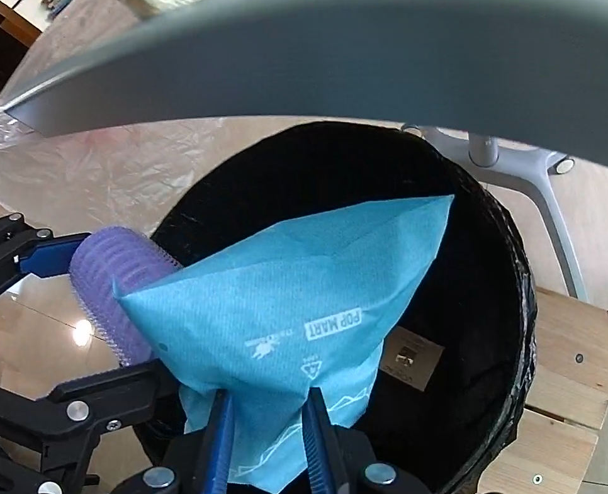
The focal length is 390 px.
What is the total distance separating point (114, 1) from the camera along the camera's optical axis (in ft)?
0.624

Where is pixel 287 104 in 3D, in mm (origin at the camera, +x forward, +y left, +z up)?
(99, 4, 38)

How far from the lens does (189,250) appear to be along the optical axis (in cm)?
25.7

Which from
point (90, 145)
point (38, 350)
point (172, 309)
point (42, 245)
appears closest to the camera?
point (172, 309)

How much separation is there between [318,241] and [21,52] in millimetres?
3618

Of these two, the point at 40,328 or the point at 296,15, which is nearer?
the point at 296,15

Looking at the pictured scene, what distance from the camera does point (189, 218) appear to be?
245 millimetres

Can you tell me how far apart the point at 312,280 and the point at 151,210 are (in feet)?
1.448

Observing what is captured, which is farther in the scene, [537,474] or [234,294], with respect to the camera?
[537,474]

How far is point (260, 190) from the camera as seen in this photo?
24.4 centimetres

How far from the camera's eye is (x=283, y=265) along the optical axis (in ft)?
0.352

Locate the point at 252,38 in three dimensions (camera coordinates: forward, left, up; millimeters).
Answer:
(78, 10, 47)

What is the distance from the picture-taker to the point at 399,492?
6.5 centimetres

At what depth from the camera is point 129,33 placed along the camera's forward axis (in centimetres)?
9.3

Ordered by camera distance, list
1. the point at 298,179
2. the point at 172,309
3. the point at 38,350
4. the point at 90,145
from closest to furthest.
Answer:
the point at 172,309 → the point at 298,179 → the point at 90,145 → the point at 38,350

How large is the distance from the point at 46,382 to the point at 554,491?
1740mm

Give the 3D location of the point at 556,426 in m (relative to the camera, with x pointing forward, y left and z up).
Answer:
(0.296, -0.259, -0.163)

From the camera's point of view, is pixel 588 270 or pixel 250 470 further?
pixel 588 270

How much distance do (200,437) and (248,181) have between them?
0.178 m

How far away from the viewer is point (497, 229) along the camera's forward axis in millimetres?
161

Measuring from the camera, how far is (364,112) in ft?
0.299

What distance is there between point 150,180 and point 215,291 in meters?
0.426

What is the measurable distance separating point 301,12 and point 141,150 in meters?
0.439
